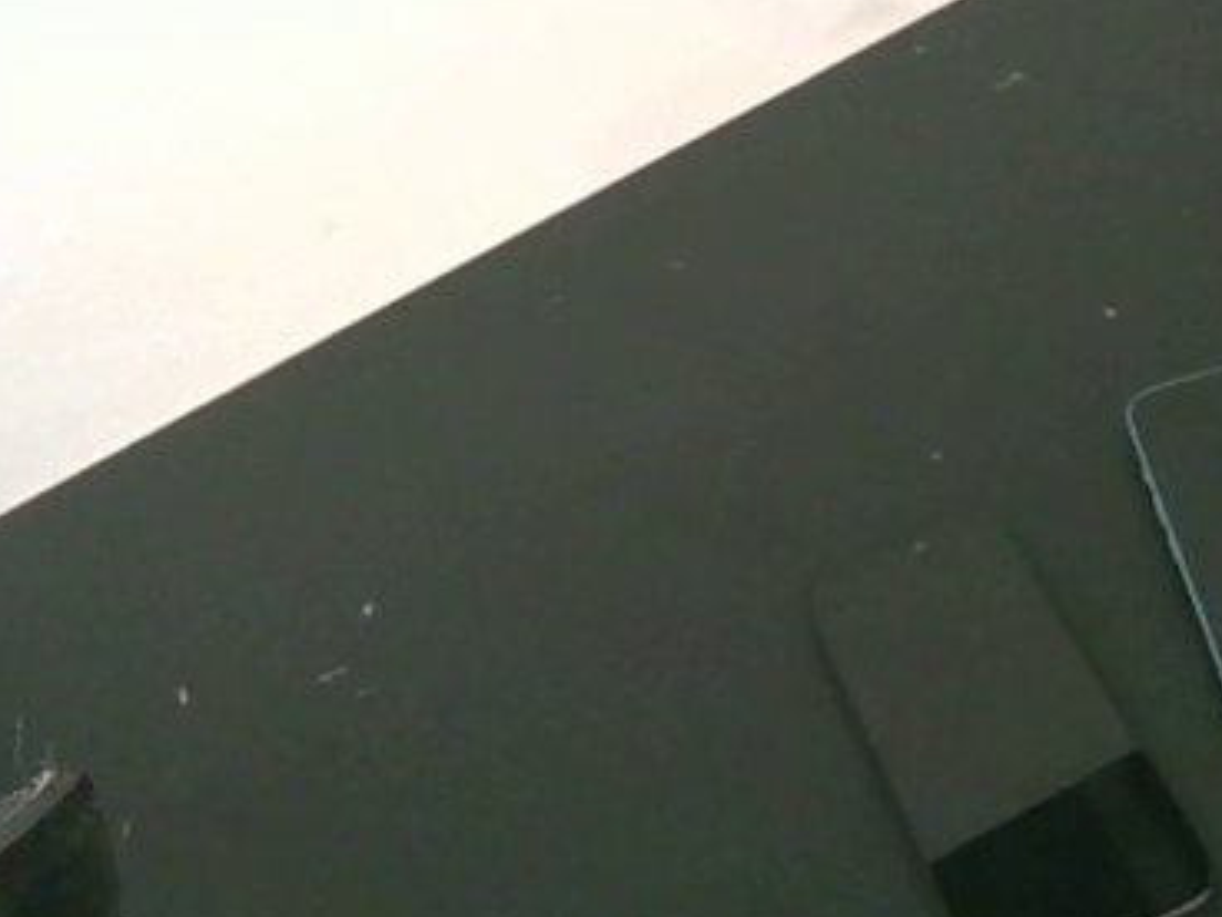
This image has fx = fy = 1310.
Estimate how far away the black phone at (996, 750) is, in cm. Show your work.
Actual size ~ 6.9 cm
Opposite edges: (896, 801), (1107, 695)
Size in pixels = sqrt((1107 - 896)**2 + (801 - 695)**2) = 236 px
Distance from the camera = focal length * actual size / size in pixels = 1310 * 6.9 / 236 = 38.3 cm
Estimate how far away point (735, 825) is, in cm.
40.0
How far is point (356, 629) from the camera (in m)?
0.51
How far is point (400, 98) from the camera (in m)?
0.58
